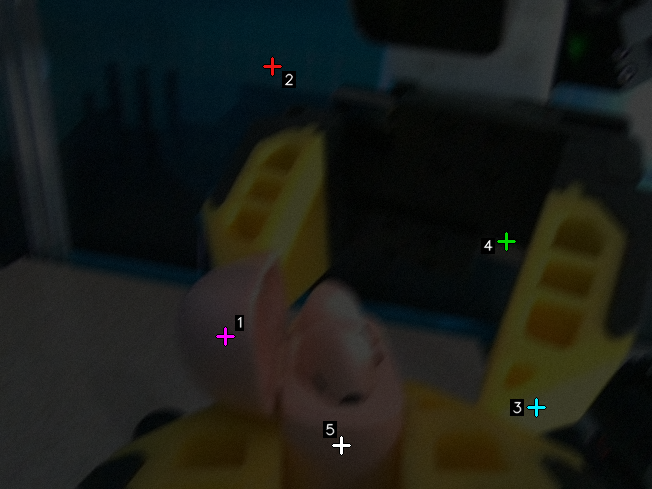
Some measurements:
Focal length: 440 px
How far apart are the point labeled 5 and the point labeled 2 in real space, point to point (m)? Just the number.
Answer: 0.58
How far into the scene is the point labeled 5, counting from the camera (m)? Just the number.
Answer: 0.06
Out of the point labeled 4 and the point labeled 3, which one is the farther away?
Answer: point labeled 4
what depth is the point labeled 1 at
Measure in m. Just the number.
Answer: 0.06
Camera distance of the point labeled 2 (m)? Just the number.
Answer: 0.58
